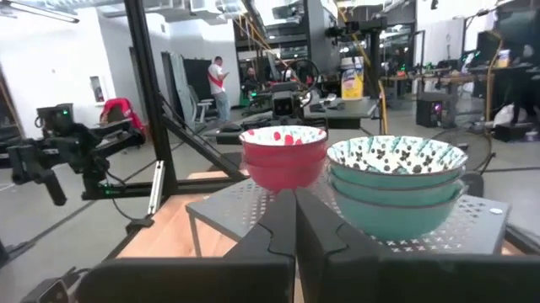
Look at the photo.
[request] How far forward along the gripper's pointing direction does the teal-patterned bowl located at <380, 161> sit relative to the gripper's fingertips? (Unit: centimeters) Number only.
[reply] 18.8
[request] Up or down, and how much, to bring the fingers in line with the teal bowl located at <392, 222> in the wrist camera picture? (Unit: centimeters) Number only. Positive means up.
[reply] -7.3
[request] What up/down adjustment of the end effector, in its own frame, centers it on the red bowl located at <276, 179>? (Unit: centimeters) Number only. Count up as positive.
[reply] -9.5
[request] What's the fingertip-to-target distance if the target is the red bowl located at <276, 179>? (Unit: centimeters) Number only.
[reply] 23.3
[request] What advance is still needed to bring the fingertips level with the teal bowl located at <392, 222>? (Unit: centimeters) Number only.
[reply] 8.9
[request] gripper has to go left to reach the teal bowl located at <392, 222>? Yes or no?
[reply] No
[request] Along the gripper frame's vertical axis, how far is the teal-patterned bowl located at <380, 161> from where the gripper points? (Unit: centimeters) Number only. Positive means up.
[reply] -6.0
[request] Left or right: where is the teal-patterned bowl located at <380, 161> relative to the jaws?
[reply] right
